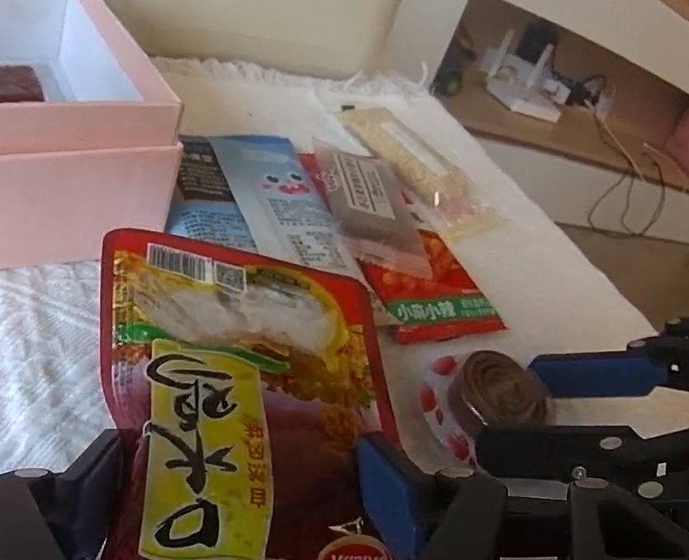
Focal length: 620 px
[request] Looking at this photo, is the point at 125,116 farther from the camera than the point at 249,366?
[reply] yep
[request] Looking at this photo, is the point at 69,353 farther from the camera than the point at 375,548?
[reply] yep
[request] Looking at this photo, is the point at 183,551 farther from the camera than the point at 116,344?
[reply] nope
